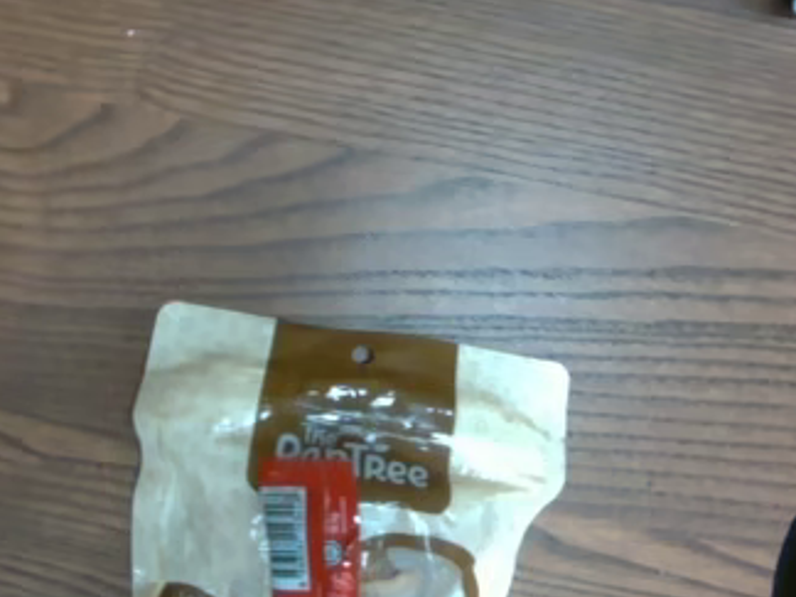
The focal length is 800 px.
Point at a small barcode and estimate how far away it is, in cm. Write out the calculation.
Pixel: (283, 499)
Endpoints: (283, 486), (288, 589)
Span in pixels = √((288 - 283)² + (589 - 486)²) = 103 px
Actual span ≈ 3.3 cm
Depth = focal length × actual span / span in pixels = 800 × 3.3 / 103 = 25.6 cm
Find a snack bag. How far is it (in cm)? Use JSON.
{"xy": [438, 411], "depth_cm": 28.5}
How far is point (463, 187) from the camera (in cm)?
30.6
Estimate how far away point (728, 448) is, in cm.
30.2
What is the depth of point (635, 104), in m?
0.310
